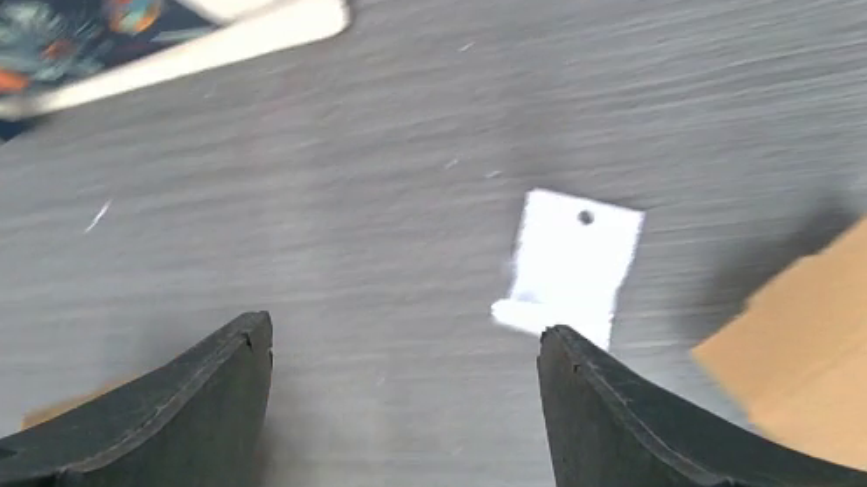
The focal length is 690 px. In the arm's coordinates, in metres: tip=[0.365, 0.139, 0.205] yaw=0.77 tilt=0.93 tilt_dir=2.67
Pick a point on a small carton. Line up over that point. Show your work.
Small carton: pixel (845, 358)
Where the gripper would land: (567, 289)
Error right in the image ≈ 0.113 m
Error up in the image ≈ -0.024 m
Image right, in the arm's axes = (cos(yaw), sin(yaw)) = (cos(0.77), sin(0.77)) = (0.718, 0.696)
Image up, in the arm's axes = (-sin(yaw), cos(yaw)) = (-0.696, 0.718)
Move = error right × image right + error up × image up = 0.113 × (0.718, 0.696) + (-0.024) × (-0.696, 0.718) = (0.098, 0.061) m
Goal = tip + move = (0.365, 0.139) + (0.098, 0.061) = (0.463, 0.200) m
Distance to move = √(0.098² + 0.061²) = 0.115 m
Lined up before the move (within 0.02 m)? 0.115 ≥ 0.02, so no
